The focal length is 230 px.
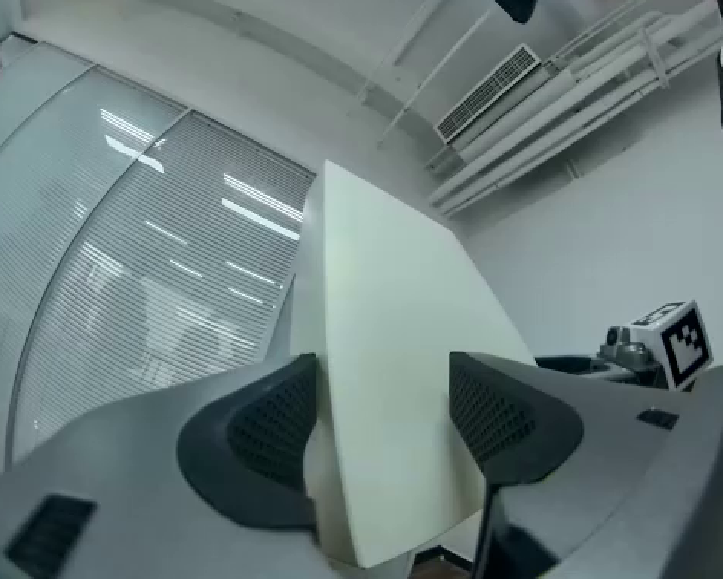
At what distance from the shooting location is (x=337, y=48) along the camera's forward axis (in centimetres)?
132.6

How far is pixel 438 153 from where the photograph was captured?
1.952 meters

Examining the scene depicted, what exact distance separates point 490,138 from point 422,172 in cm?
85.4

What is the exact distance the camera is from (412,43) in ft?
4.139

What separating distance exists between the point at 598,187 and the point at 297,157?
209.7cm

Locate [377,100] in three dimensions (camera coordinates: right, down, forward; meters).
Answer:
(0.127, -1.941, 1.885)

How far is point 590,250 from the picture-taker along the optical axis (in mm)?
958

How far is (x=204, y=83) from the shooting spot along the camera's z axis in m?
1.146

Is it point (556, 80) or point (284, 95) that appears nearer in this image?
point (556, 80)

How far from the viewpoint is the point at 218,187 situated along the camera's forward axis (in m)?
1.148

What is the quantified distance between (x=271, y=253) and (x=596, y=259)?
1.836 metres

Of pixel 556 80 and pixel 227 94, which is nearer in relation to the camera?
pixel 556 80

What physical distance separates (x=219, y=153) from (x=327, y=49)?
4.438 ft

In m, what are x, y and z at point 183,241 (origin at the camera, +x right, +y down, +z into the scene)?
(-0.901, -0.206, 1.006)

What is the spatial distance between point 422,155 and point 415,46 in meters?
1.117

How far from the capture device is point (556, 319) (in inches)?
41.55

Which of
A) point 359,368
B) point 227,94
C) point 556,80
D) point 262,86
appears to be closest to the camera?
point 359,368

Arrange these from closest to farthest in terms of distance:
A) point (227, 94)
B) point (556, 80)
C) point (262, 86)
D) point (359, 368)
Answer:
point (359, 368) < point (556, 80) < point (227, 94) < point (262, 86)

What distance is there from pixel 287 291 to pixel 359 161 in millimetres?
1236

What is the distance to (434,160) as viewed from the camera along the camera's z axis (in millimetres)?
2067

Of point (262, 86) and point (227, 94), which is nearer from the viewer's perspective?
point (227, 94)

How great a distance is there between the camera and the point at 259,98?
53.83 inches

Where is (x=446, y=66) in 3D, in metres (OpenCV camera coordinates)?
(0.714, -1.929, 1.351)
